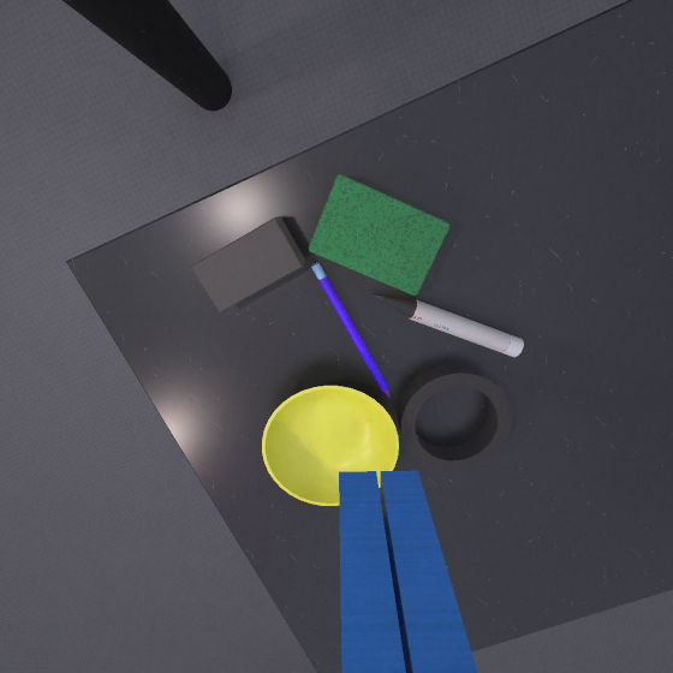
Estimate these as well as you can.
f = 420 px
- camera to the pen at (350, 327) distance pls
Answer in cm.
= 37.4
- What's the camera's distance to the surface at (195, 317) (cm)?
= 37.8
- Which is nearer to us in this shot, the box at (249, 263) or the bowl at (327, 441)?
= box
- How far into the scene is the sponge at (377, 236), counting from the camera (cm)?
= 32.0
